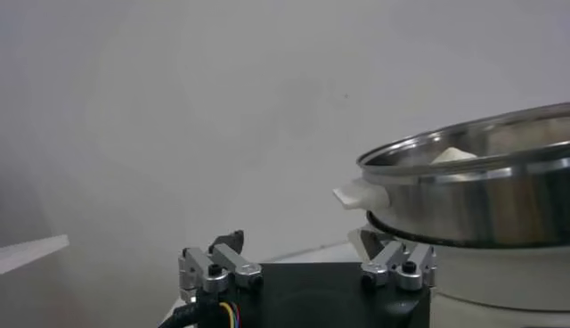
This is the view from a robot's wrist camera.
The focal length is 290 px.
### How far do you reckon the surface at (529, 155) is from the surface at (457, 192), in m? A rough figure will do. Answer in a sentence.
From the surface at (529, 155) to the surface at (457, 192) it is 0.05 meters.

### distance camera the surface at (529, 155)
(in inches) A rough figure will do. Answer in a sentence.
The estimated depth of the surface at (529, 155) from the camera is 8 inches.

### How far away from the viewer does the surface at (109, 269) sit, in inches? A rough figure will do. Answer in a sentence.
The surface at (109, 269) appears at a camera distance of 28 inches.

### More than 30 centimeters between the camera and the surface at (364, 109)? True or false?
true

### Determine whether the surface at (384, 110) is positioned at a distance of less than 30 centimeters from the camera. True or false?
false

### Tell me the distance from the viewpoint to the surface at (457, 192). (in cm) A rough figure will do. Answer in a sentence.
The surface at (457, 192) has a depth from the camera of 23 centimeters.

